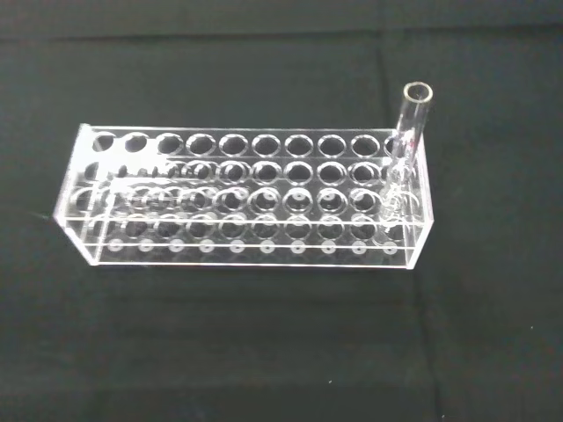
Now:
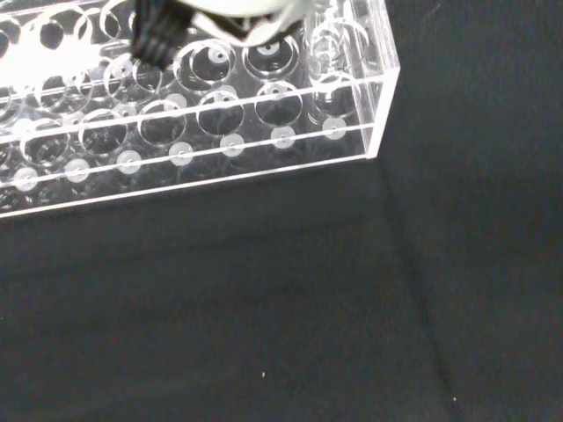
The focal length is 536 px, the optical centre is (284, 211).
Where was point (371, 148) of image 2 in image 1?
[410, 263]
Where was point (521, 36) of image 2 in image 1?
[508, 215]
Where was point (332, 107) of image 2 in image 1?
[390, 235]
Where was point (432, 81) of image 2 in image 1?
[451, 231]
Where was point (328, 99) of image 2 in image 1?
[387, 230]
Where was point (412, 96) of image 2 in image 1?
[438, 238]
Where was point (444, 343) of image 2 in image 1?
[441, 384]
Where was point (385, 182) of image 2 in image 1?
[417, 285]
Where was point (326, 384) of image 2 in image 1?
[367, 396]
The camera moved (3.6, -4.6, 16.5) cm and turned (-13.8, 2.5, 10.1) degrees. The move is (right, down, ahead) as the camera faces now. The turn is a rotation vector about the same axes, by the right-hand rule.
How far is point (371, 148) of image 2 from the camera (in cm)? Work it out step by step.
In image 1: (410, 263)
Lens distortion: small
Without the rotation = (410, 263) rotated by (13.8, -2.5, -10.1) degrees = (382, 113)
Shift in y = 113 - 148 = -35 px
Pixels from centre = 113 - 211 = -98 px
Depth = (focal length * move down - pixels from centre * move ahead) / shift = (536 * (-4.6) - (-98) * 16.5) / (-35) = (-2465.6 - (-1617)) / (-35) = -848.6 / (-35) = 24.2 cm
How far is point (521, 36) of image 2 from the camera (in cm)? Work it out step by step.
In image 1: (508, 215)
Lens distortion: small
Without the rotation = (508, 215) rotated by (13.8, -2.5, -10.1) degrees = (474, 47)
Shift in x = 474 - 521 = -47 px
Pixels from centre = 474 - 284 = 190 px
Depth = (focal length * move right - pixels from centre * move ahead) / shift = (536 * 3.6 - 190 * 16.5) / (-47) = (1929.6 - 3135) / (-47) = -1205.4 / (-47) = 25.6 cm
